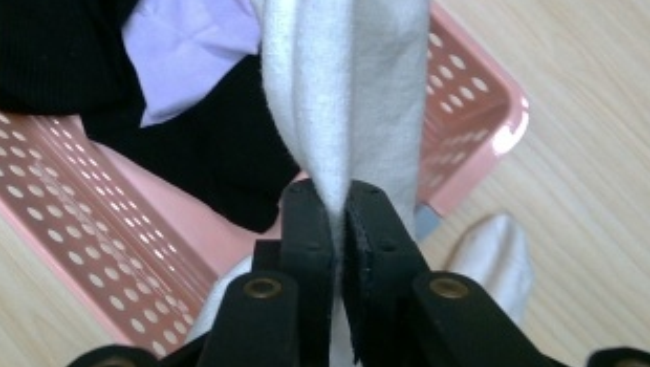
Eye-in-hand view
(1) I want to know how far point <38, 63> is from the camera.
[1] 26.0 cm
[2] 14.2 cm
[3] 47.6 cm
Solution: [1]
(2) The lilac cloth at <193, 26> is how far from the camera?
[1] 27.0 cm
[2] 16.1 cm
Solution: [1]
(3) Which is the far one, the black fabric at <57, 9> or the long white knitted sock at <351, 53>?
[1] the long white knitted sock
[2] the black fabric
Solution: [2]
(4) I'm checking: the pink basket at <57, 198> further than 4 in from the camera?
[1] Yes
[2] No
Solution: [1]
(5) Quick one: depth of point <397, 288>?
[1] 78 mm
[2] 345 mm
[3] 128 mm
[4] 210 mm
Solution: [1]
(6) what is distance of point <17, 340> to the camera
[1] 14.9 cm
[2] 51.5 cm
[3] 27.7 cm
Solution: [3]
